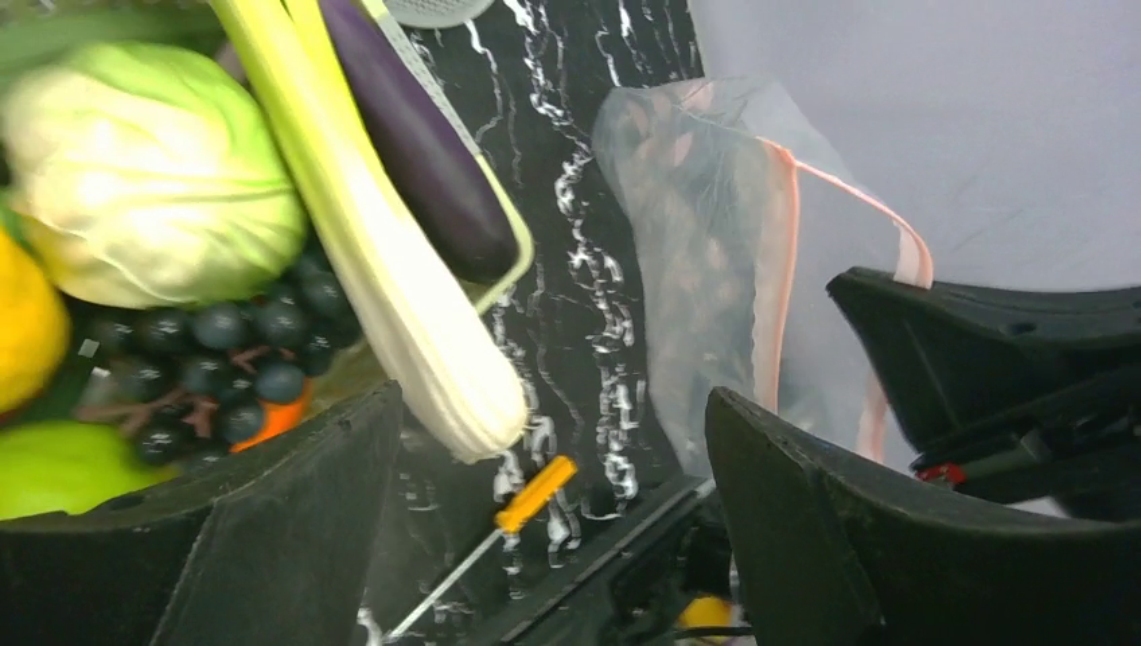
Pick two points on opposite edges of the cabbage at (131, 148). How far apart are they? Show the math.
Real span ~ 9.0 cm
Edge pixels: (86, 46), (199, 303)
Span in pixels = sqrt((199 - 86)**2 + (303 - 46)**2) = 281 px
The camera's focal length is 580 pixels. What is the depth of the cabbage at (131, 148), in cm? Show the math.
Depth = focal length * real span / span in pixels = 580 * 9.0 / 281 = 18.6 cm
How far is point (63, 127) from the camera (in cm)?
17.5
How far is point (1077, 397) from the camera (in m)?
0.177
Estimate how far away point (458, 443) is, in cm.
24.4
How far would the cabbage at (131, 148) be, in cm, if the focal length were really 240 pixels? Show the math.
Depth = focal length * real span / span in pixels = 240 * 9.0 / 281 = 7.7 cm
